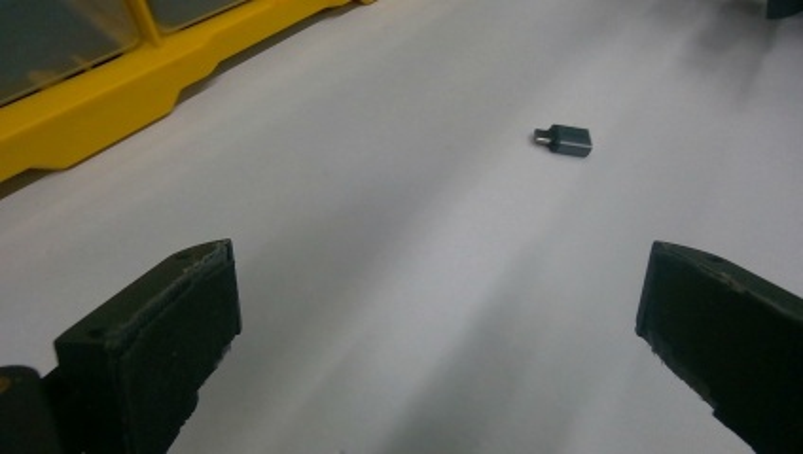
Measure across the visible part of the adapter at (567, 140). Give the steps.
Actual size ≈ 2.8 cm
Opposite edges: (533, 135), (591, 144)
Size in the image = √((591 - 533)² + (144 - 135)²) = 59 px
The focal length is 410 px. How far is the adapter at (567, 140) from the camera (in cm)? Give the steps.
Depth = focal length · actual size / size in the image = 410 · 2.8 / 59 = 19.5 cm
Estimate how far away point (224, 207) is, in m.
0.166
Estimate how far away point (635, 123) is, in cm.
22.5
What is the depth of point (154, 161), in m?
0.175
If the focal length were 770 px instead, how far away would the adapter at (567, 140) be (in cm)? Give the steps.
Depth = focal length · actual size / size in the image = 770 · 2.8 / 59 = 36.5 cm
